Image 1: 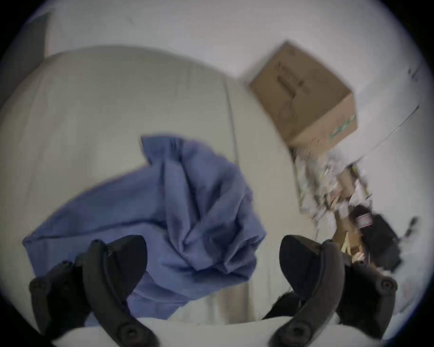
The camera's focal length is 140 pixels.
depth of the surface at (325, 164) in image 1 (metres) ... 0.781
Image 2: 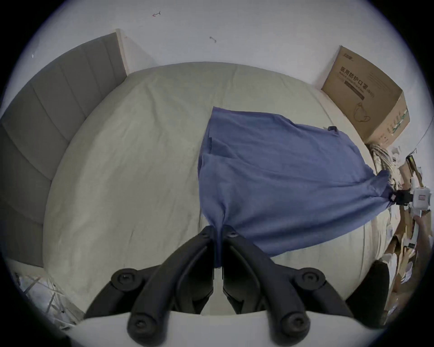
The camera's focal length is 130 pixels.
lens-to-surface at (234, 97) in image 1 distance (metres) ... 0.581
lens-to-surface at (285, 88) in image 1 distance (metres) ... 0.655
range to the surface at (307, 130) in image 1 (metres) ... 0.579
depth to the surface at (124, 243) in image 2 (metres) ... 0.160
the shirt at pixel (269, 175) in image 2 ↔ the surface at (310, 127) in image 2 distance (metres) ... 0.259
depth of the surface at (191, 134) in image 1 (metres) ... 0.325
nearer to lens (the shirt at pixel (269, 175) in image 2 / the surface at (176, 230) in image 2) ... surface at (176, 230) in image 2
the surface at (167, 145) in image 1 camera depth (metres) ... 0.259
